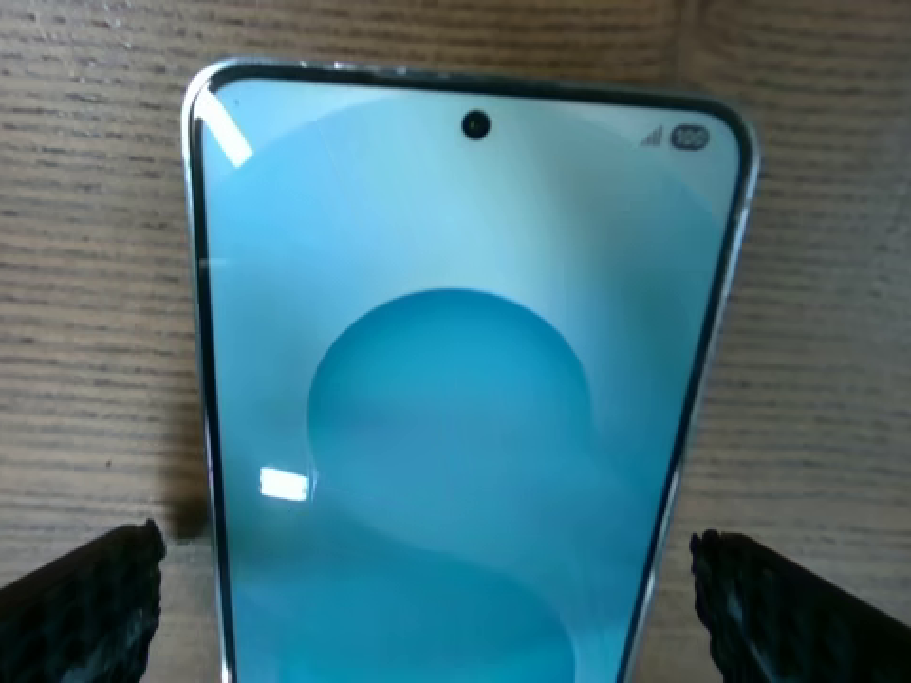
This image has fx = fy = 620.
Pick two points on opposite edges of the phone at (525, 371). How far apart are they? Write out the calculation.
True size ≈ 7.2 cm
Endpoints: (200, 371), (701, 371)
Size in the image = 701 − 200 = 501 px
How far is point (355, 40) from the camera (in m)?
0.077
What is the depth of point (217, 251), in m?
0.080
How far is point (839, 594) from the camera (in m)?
0.072
